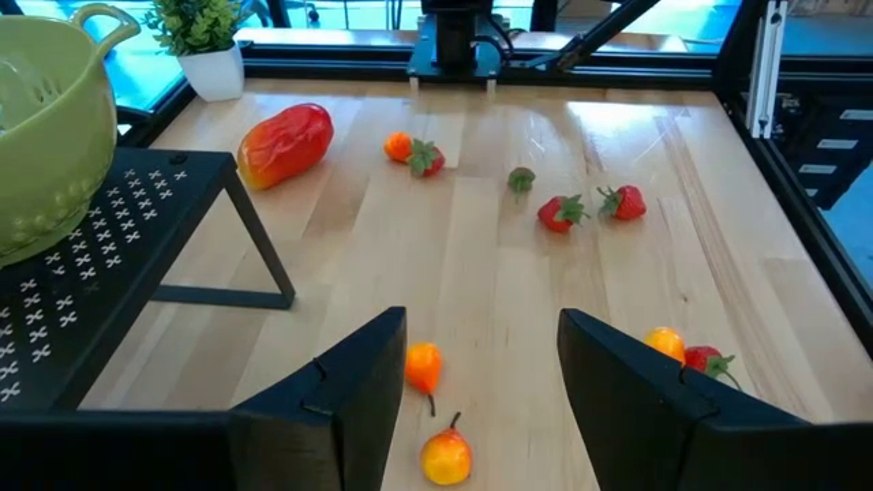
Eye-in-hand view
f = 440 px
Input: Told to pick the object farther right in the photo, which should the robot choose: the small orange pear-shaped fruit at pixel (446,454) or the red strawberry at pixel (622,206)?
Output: the red strawberry
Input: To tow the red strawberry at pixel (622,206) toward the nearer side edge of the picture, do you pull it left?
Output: no
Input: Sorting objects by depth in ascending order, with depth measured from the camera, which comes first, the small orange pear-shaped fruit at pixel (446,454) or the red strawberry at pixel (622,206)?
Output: the small orange pear-shaped fruit
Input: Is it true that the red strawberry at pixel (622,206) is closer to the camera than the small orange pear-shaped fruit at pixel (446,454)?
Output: no
